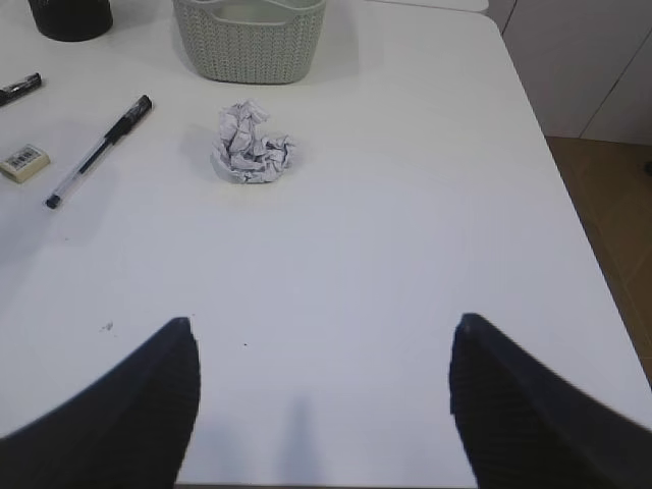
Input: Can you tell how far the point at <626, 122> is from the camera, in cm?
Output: It's 161.3 centimeters away.
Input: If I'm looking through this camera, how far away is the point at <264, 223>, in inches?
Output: 16.4 inches from the camera.
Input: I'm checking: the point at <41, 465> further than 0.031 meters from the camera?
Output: Yes.
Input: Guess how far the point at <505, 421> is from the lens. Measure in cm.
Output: It's 8.9 centimeters away.
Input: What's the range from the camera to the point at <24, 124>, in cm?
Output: It's roughly 46.0 centimeters from the lens.
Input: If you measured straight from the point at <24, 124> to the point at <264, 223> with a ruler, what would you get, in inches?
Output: Somewhere around 9.6 inches.
